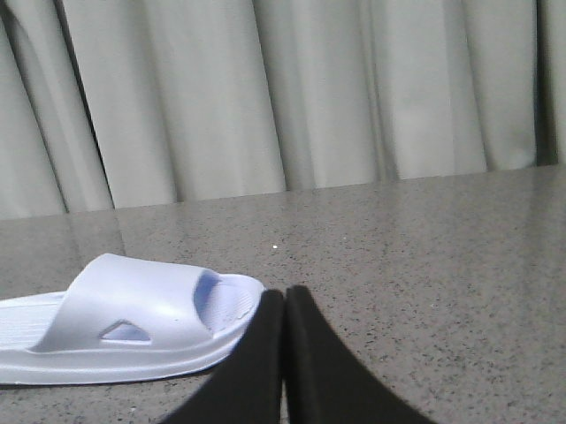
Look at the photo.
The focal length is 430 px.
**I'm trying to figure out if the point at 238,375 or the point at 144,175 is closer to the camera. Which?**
the point at 238,375

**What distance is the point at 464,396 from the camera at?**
22.9 centimeters

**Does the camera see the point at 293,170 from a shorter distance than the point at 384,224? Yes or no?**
no

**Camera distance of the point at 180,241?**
49.8 centimeters

